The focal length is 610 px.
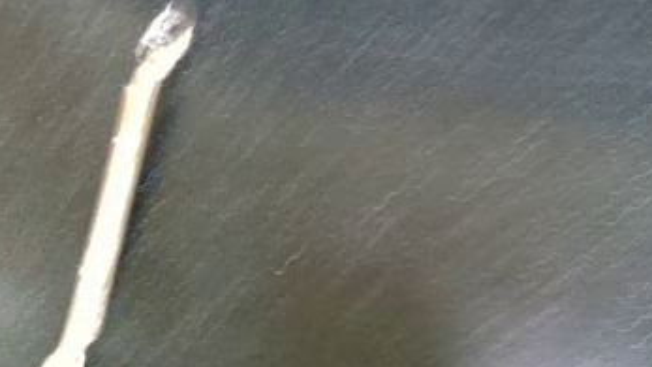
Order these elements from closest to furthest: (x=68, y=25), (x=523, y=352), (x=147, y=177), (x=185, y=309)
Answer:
1. (x=523, y=352)
2. (x=185, y=309)
3. (x=147, y=177)
4. (x=68, y=25)

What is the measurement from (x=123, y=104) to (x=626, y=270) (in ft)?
0.778

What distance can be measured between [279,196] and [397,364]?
89 millimetres

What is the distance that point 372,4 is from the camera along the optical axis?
11.92 inches

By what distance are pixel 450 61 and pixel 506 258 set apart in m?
0.094

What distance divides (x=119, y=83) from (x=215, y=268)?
0.112 m

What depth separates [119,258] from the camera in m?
0.275

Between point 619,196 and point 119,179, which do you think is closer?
point 619,196

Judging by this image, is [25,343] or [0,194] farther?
[0,194]

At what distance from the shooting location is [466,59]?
28.6cm

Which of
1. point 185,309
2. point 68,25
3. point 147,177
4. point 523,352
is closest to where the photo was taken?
point 523,352

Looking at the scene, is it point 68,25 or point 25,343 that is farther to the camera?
point 68,25

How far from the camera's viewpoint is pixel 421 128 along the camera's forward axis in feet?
0.909

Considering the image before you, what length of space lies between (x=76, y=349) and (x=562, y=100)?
0.240m

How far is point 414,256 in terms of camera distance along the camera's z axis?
25.7cm

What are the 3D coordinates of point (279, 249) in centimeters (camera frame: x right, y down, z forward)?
(-2.1, 2.9, 26.6)

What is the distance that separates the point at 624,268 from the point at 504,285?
0.045 metres

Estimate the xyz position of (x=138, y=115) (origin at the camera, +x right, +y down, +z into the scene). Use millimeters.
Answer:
(-91, -32, 290)

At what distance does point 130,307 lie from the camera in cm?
26.6

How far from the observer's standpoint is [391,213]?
0.870 ft

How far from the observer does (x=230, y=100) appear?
29.5 cm

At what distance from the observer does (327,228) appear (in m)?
0.267

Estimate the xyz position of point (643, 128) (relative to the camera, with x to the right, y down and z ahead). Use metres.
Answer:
(0.129, -0.021, 0.263)
